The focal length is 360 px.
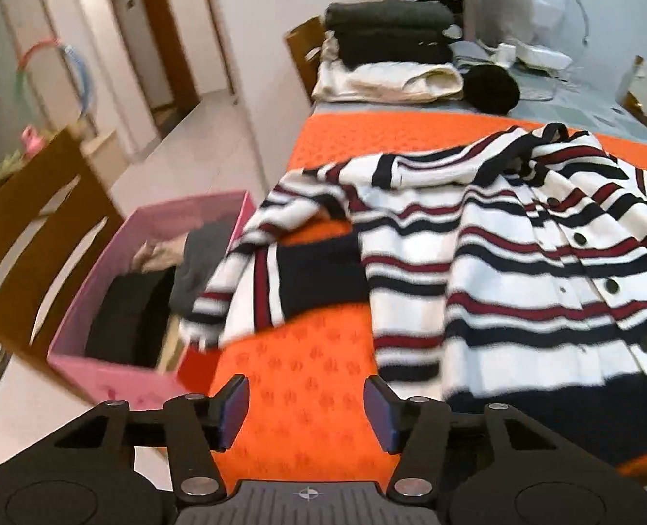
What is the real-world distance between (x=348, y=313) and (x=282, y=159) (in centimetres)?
132.4

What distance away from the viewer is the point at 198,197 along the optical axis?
2.278 feet

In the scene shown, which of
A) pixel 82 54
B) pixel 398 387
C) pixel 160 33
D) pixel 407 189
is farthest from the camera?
pixel 160 33

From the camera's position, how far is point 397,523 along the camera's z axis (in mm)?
47

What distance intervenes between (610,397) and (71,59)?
9.824 ft

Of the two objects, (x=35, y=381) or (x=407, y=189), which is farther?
(x=35, y=381)

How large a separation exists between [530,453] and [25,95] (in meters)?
3.452

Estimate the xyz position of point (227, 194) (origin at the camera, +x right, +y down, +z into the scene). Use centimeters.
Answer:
(-18.4, -13.3, 67.9)

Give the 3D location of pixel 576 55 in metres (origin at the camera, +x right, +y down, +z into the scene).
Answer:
(0.722, -0.609, 0.725)

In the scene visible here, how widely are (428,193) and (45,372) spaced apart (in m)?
0.648

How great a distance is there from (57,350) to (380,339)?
1.721ft

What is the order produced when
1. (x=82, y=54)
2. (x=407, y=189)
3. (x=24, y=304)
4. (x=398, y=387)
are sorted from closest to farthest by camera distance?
1. (x=398, y=387)
2. (x=407, y=189)
3. (x=24, y=304)
4. (x=82, y=54)

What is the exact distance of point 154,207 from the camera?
0.715 m

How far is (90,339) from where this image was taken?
0.537 m

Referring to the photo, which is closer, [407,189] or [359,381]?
[359,381]

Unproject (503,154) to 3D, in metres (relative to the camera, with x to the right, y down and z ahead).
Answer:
(0.216, -0.133, 0.387)

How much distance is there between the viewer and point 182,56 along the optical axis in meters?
2.938

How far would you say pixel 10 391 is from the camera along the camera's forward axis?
1.160 m

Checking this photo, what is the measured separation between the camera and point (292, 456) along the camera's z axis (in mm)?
223

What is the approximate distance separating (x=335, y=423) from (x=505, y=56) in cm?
94.0

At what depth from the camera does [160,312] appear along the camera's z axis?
0.564m

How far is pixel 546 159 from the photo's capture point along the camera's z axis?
39.1cm

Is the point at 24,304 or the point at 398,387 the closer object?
the point at 398,387
